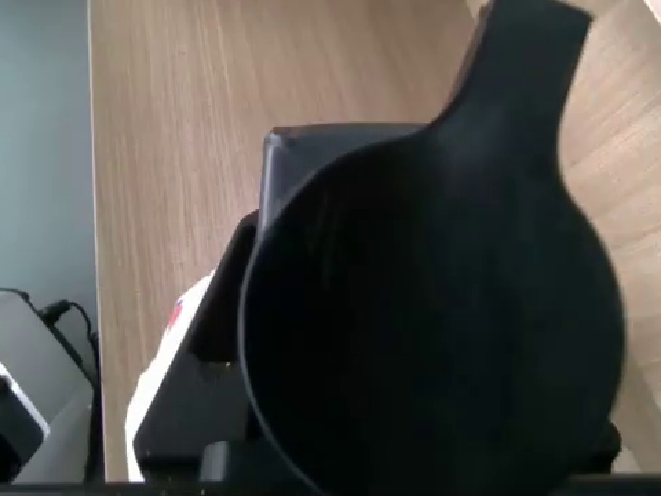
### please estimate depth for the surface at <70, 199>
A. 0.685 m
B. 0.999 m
B. 0.999 m

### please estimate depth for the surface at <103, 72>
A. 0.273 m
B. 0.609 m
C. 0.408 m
C. 0.408 m

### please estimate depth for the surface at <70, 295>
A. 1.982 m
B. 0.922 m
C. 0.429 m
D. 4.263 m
B. 0.922 m

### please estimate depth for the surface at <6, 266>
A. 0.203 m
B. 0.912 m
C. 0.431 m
B. 0.912 m

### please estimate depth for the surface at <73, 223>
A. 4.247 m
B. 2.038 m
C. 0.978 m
C. 0.978 m

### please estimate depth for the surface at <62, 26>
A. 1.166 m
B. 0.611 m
A. 1.166 m

